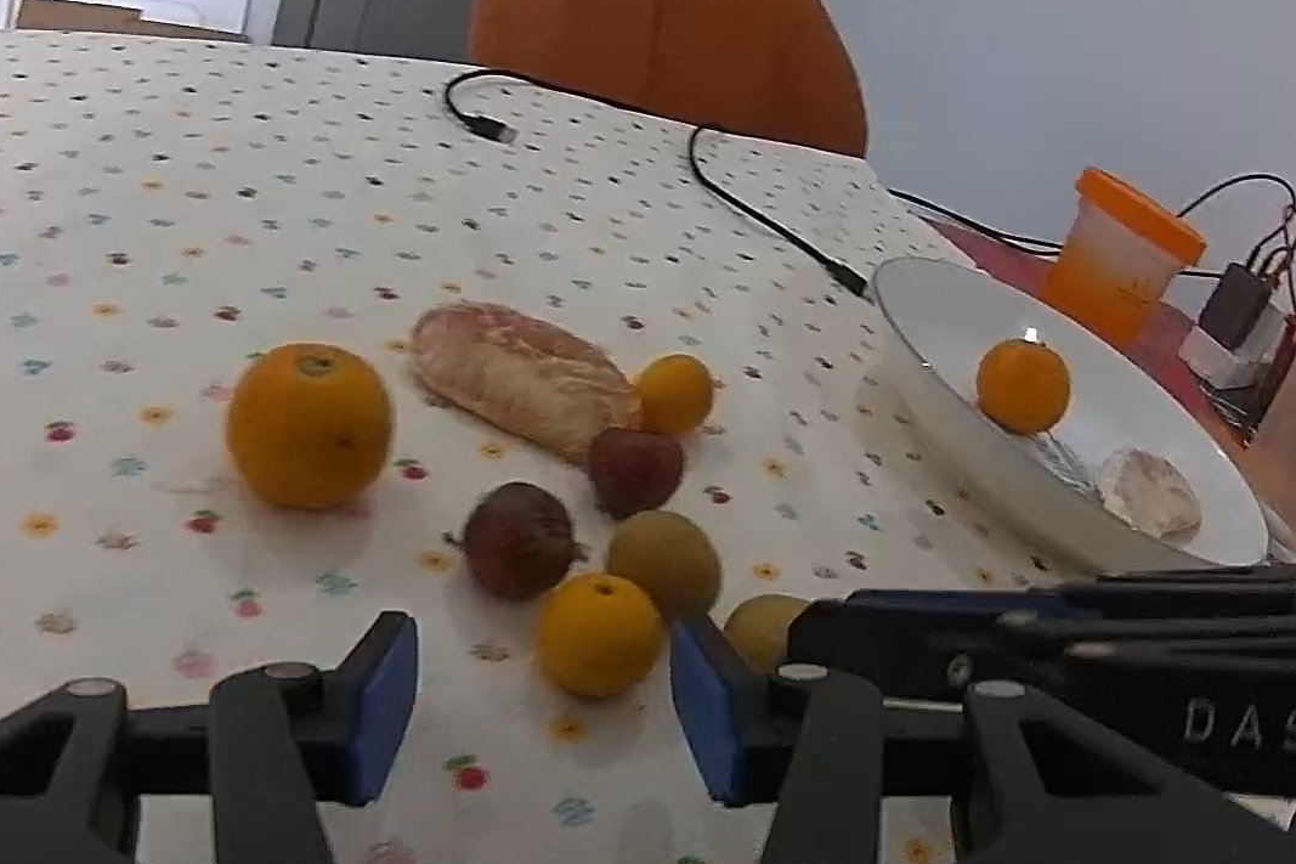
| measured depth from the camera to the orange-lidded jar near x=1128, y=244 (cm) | 49 |
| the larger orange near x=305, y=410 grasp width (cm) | 4 |
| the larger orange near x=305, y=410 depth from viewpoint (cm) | 19 |
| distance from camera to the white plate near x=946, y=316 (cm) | 39 |
